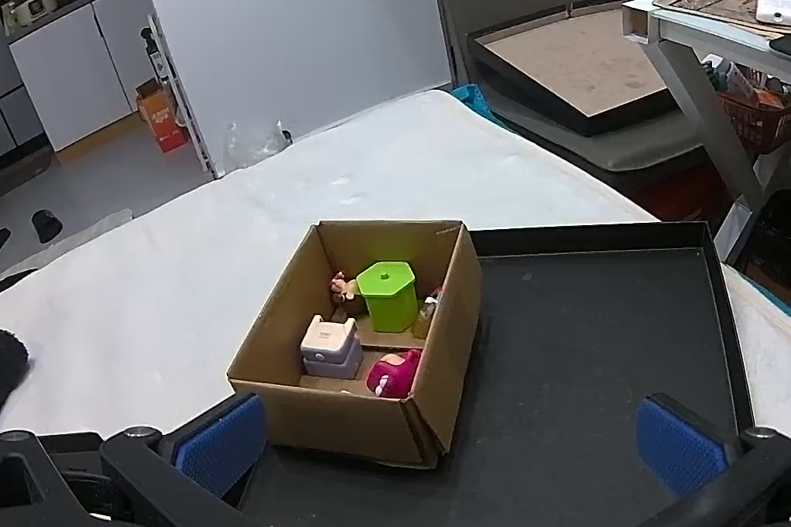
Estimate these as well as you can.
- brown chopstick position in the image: brown chopstick not visible
- brown cardboard box position in the image: (x=349, y=422)
- shallow black tray in frame: yes
- magenta toy position in the image: (x=393, y=371)
